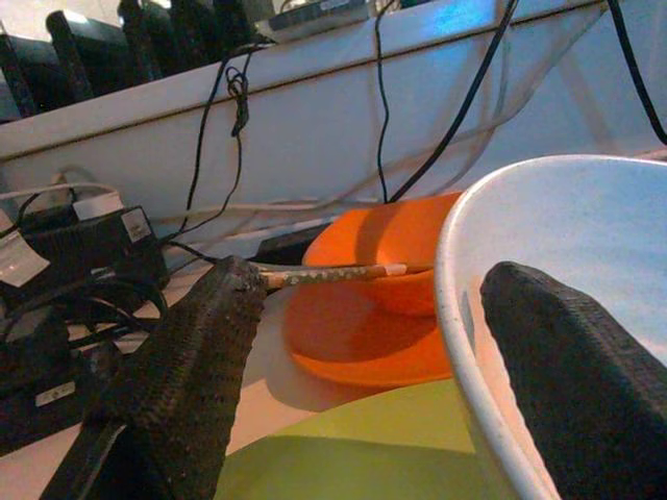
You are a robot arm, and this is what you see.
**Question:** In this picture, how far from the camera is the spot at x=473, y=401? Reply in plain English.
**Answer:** Its depth is about 0.068 meters.

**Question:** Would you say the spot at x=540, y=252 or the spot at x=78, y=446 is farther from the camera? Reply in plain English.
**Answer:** The spot at x=540, y=252, it's more distant.

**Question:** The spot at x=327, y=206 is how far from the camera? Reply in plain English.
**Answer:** It's 0.503 meters away.

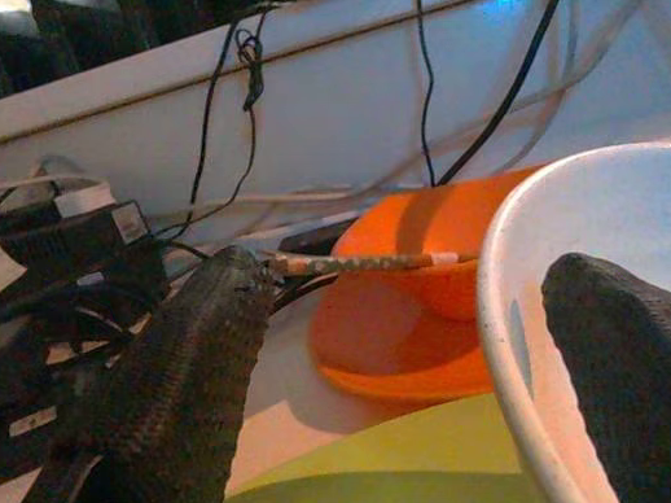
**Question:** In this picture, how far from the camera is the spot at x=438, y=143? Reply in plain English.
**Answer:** Its depth is about 0.476 meters.

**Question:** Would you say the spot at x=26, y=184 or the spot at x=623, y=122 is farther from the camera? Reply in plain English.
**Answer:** The spot at x=26, y=184, it's more distant.

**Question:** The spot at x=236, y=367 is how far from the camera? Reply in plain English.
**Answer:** It's 0.084 meters away.

